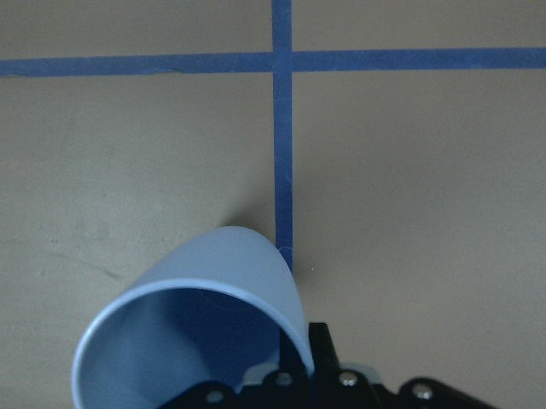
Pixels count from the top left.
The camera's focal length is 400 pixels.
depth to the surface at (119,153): 0.229 metres
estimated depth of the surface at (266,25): 0.202 metres
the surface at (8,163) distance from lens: 0.239 metres
